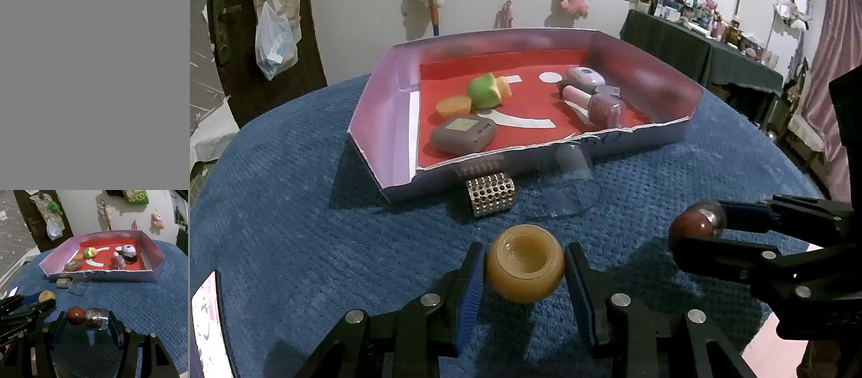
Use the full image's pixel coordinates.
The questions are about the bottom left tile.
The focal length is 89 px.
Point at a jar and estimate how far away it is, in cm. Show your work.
Pixel: (96, 318)
Opposite edges: (95, 329), (97, 307)
Apparent size = √((97 - 95)² + (329 - 307)²) = 22 px
Real size ≈ 2.8 cm
Distance = focal length × real size / apparent size = 89 × 2.8 / 22 = 11.3 cm
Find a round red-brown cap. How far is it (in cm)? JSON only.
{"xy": [75, 315], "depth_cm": 10.8}
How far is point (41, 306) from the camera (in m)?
0.14
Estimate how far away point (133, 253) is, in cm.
21.5
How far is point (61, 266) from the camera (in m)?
0.32
